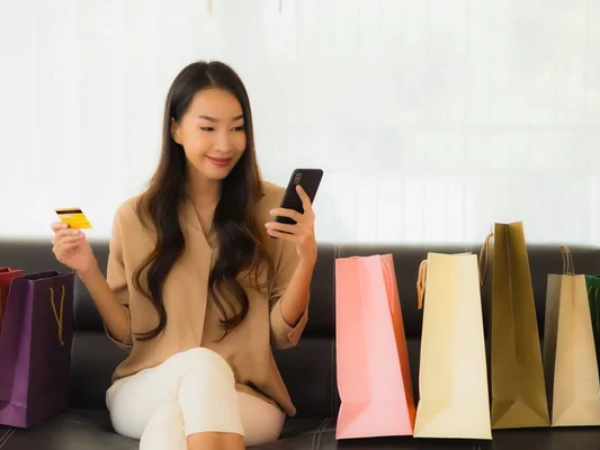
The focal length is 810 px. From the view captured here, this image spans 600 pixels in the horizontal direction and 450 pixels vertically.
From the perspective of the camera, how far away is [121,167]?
2813 millimetres

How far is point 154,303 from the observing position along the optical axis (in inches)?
78.4

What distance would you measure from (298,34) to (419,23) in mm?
409

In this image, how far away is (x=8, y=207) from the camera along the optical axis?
2.85m

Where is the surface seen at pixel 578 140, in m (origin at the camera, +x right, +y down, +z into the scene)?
(0.94, -0.29, 2.73)

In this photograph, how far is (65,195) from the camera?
283 cm

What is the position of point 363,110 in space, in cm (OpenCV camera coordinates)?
(21, -39, 275)

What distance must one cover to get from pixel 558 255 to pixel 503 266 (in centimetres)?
43

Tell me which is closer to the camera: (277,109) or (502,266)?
(502,266)

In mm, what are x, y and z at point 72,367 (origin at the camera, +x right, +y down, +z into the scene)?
(-629, 394, 2239)

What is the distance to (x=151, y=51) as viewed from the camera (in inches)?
109

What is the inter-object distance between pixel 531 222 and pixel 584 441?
1.10 metres

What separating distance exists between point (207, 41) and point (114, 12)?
340mm

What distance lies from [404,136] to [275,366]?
3.43 ft

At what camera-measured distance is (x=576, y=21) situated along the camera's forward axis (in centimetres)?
270

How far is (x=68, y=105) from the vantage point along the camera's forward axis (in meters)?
2.81

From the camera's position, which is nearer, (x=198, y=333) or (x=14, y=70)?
(x=198, y=333)

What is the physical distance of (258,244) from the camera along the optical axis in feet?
6.59

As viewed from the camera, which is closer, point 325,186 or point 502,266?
point 502,266

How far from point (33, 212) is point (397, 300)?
4.97 ft

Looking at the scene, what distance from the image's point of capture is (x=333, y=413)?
221cm
